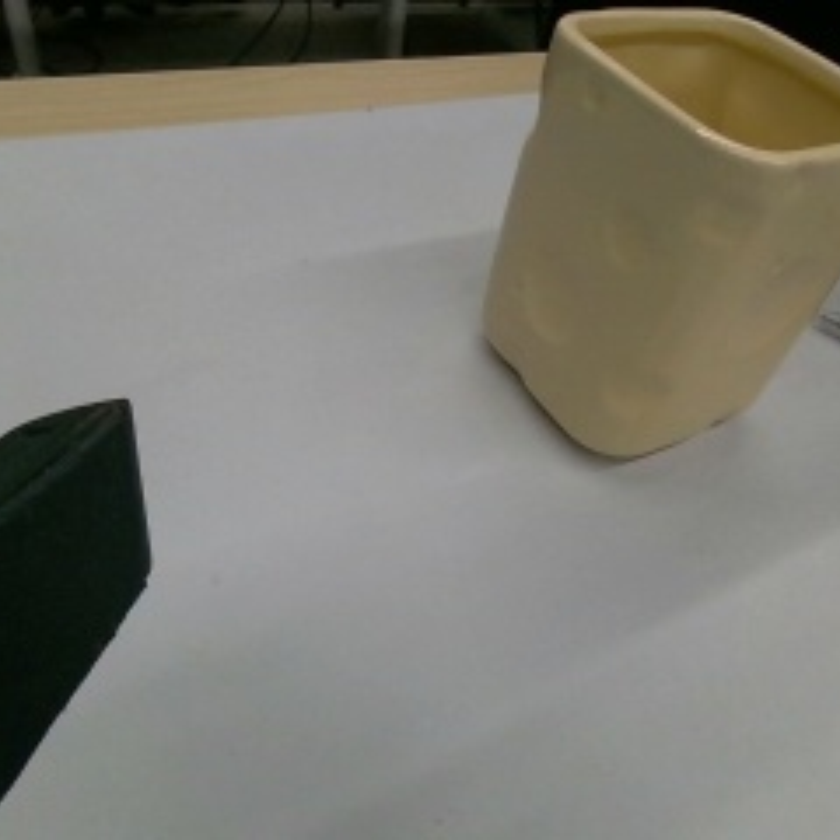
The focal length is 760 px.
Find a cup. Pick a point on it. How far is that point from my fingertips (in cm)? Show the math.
Where the fingertips would meet: pixel (530, 434), depth: about 11.2 cm
Cup: pixel (715, 159), depth: about 17.0 cm
Ahead = object depth - fingertip depth = 17.0 - 11.2 = 5.8 cm
Right of the fingertips: about 4.7 cm
Down from the fingertips: about -6.1 cm
Total distance = sqrt(ahead^2 + right^2 + down^2) = sqrt(5.8^2 + 4.7^2 + (-6.1)^2) = 9.6 cm
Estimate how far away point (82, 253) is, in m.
0.27
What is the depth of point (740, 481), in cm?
25.1
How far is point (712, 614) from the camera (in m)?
0.21
